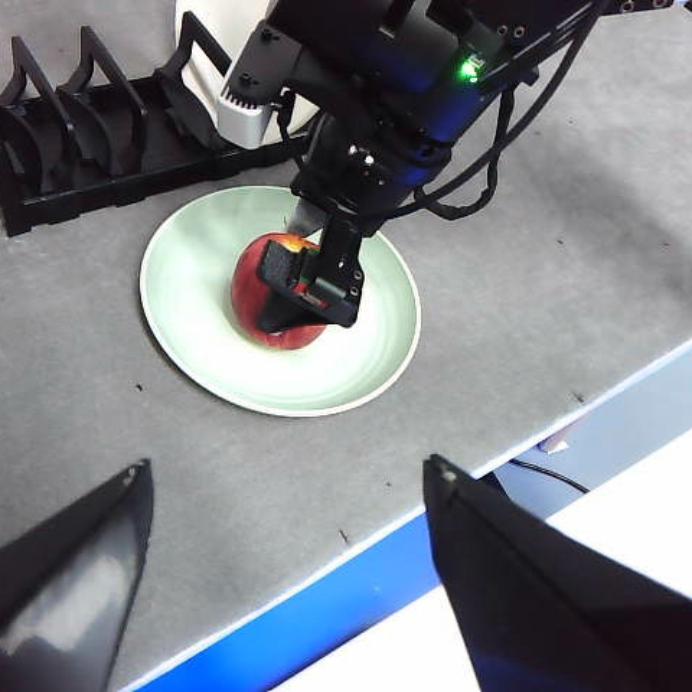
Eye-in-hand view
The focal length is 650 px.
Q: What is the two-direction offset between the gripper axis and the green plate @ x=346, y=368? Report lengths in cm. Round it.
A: To center the green plate @ x=346, y=368 on the tool axis, the gripper moves 4 centimetres right and 10 centimetres down.
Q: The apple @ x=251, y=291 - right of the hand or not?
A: nope
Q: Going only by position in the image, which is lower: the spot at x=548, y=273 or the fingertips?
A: The fingertips are lower in the image.
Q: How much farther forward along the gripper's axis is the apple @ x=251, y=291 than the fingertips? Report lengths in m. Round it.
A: The gripper's remaining advance to be level with the apple @ x=251, y=291 is 0.29 metres.
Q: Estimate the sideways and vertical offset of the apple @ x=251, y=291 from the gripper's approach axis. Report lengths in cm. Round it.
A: To center the apple @ x=251, y=291 on the tool axis, the gripper moves 2 centimetres left and 4 centimetres down.
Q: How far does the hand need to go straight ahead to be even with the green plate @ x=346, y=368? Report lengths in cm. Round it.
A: The axial distance from the jaws to the green plate @ x=346, y=368 is 31 centimetres.
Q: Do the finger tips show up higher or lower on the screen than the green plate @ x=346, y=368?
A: In the image, the finger tips appear lower than the green plate @ x=346, y=368.
